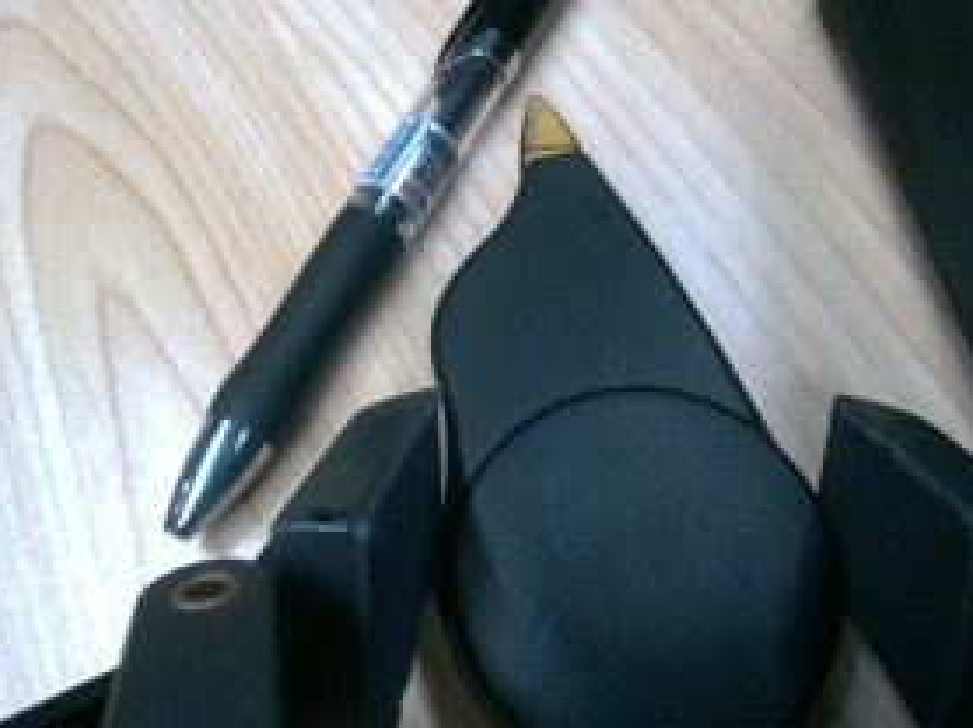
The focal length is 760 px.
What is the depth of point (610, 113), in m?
0.14
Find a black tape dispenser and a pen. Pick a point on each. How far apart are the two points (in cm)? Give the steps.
Black tape dispenser: at (642, 579), depth ≈ 8.4 cm
Pen: at (491, 43), depth ≈ 13.4 cm
Gap in the image plane ≈ 8.7 cm
Depth gap = 13.4 − 8.4 = 5.0 cm
Straight-line distance = √(gap in the image plane² + depth gap²) = √(8.7² + 5.0²) = 10.0 cm
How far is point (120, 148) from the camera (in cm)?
13.4
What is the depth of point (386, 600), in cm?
7.2
